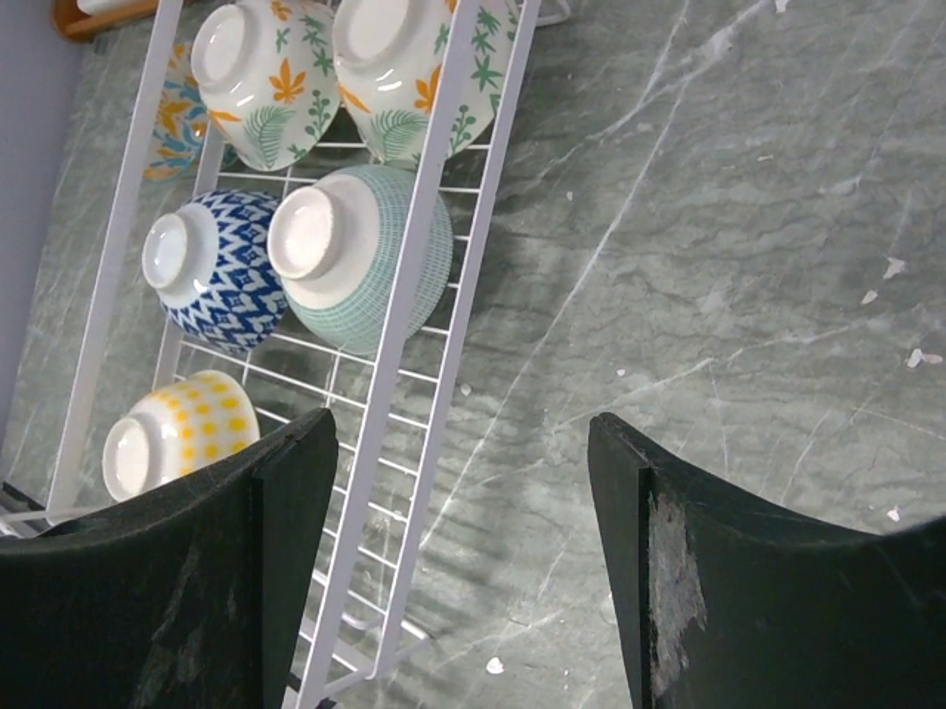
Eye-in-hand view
Horizontal centring requires the blue-and-white bowl at column 204, row 262 to move toward the right.
The way the yellow-dotted bowl at column 195, row 421 must go, vertically in the frame, to land at the blue-and-white bowl at column 204, row 262 is up.
Horizontally, the gripper falls on this side of the yellow-dotted bowl at column 195, row 421 in the photo: right
